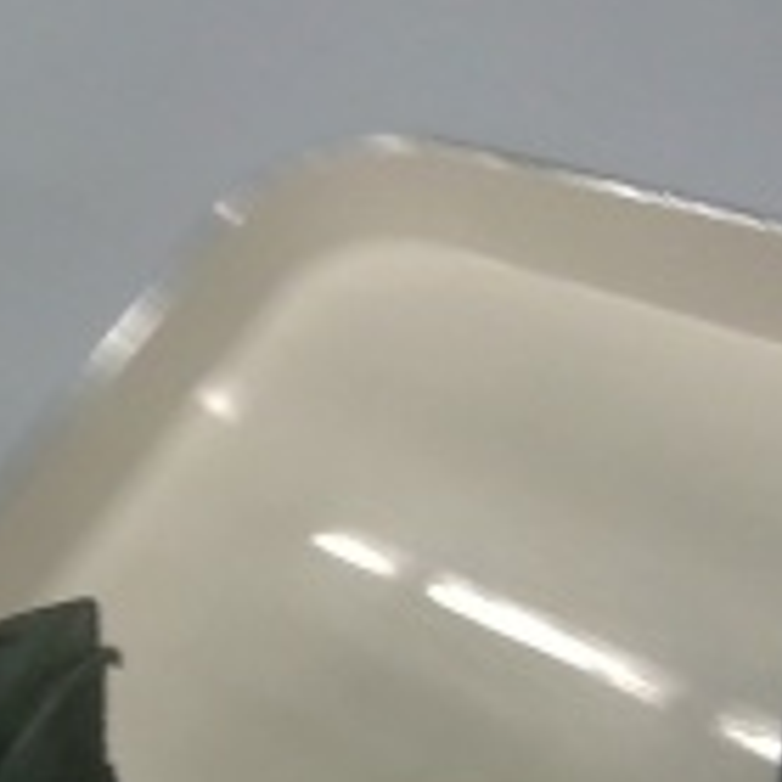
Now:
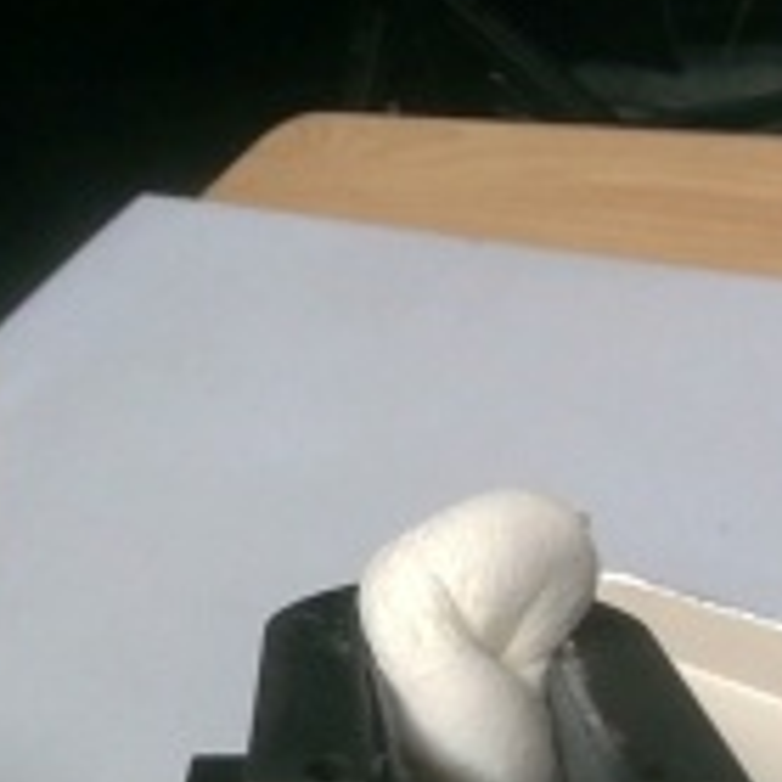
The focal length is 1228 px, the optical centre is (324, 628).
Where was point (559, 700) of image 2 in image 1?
moved
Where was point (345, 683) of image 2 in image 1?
on the gripper
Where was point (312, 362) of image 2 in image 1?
out of view
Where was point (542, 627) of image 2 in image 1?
moved
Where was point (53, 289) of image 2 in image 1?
out of view
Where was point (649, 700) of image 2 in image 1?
on the gripper
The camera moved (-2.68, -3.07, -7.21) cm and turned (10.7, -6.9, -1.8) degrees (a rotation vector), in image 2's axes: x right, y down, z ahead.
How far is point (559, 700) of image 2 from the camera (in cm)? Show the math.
Same point in image 1: it moved, so can't triangulate
Estimated depth ~ 9.2 cm
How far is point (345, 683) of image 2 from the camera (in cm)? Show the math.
Same point in image 1: it moves with the camera, so can't triangulate
Estimated depth ~ 9.1 cm
